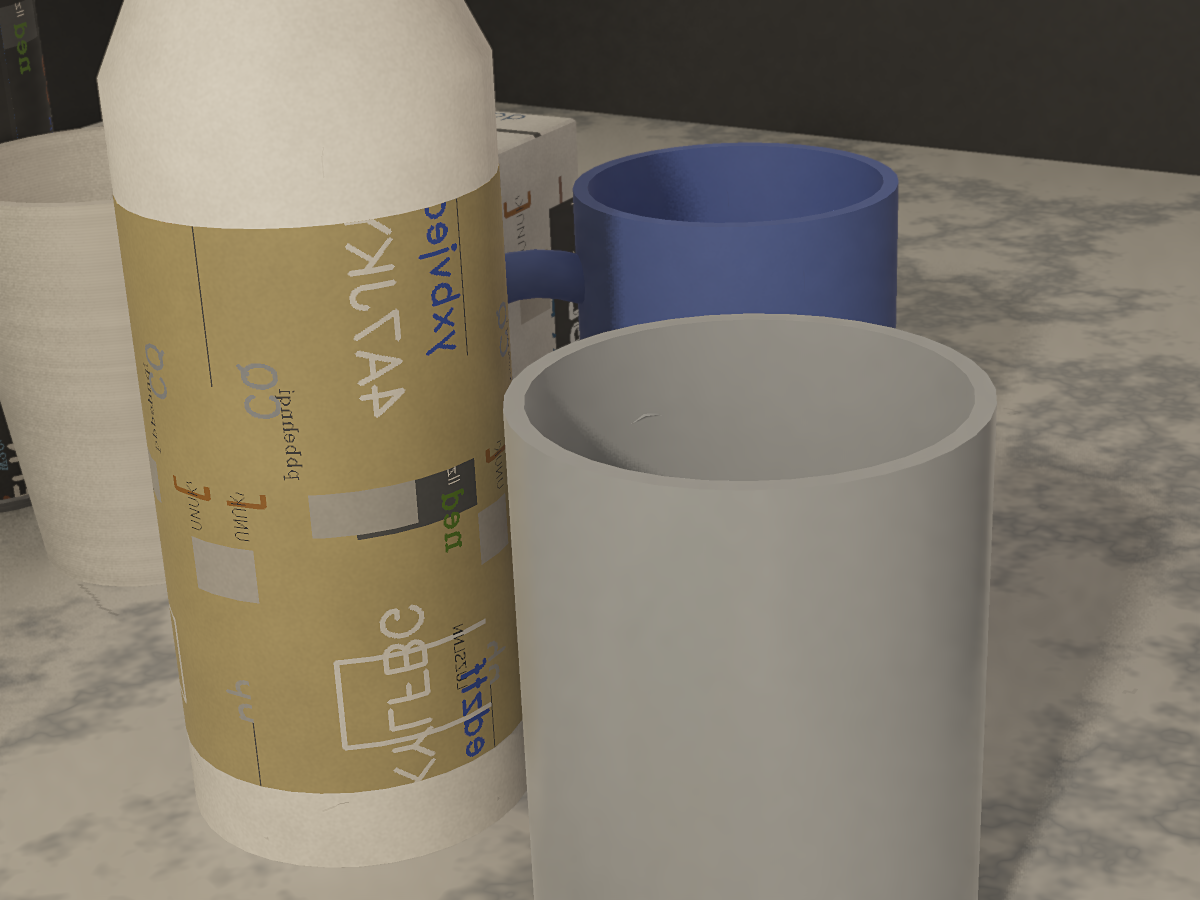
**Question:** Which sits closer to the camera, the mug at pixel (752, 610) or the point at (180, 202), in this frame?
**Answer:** mug at pixel (752, 610)

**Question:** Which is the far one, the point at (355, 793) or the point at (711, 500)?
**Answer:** point at (355, 793)

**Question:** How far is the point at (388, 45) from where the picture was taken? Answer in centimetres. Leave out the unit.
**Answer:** 29.9

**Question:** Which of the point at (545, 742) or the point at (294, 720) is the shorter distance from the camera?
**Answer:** point at (545, 742)

